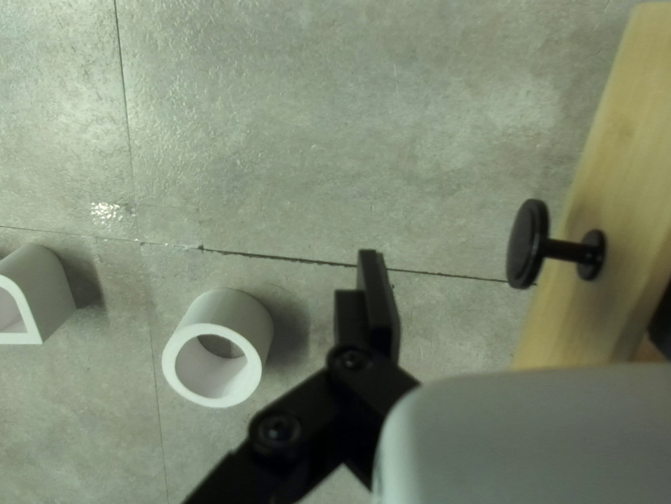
So how far is the spot at x=177, y=163 from the drawer @ x=615, y=177? About 22.3cm.
So how far is the spot at x=363, y=330 from the spot at x=525, y=422? About 5.1cm.
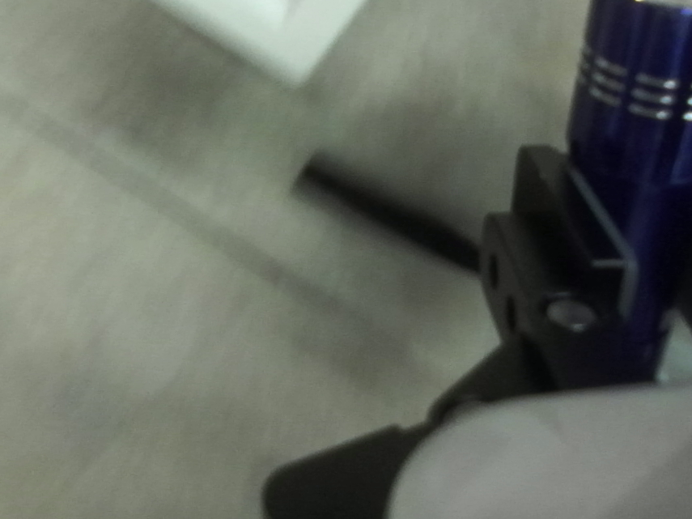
So how far is the blue flashlight @ x=668, y=51 from the spot at x=442, y=292? About 10.2cm.
So how far is the spot at x=516, y=482 from the spot at x=18, y=187? About 16.9cm.
